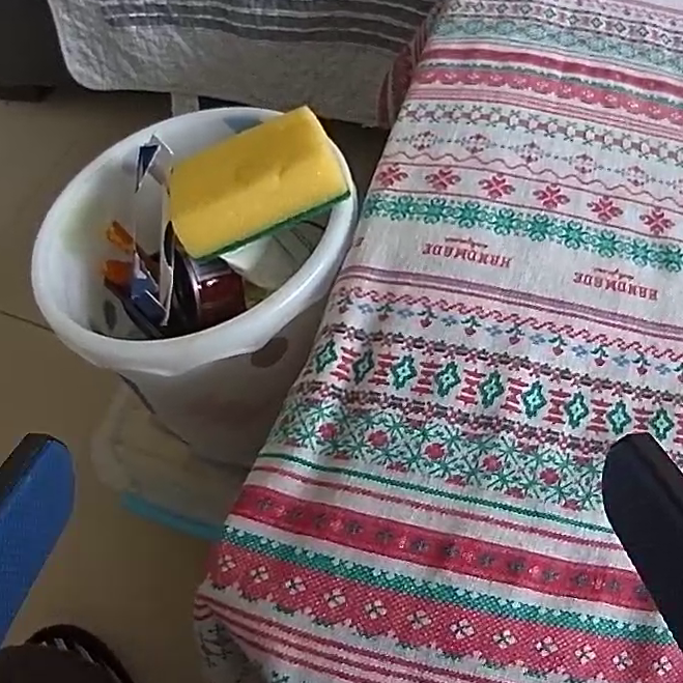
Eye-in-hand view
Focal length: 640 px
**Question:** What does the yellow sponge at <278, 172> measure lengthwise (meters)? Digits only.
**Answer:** 0.087

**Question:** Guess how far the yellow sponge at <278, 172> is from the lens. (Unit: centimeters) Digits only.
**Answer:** 30.4

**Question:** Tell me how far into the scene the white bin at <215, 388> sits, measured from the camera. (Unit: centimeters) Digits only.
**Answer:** 30.7

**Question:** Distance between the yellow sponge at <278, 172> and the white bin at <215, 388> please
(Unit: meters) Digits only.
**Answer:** 0.111

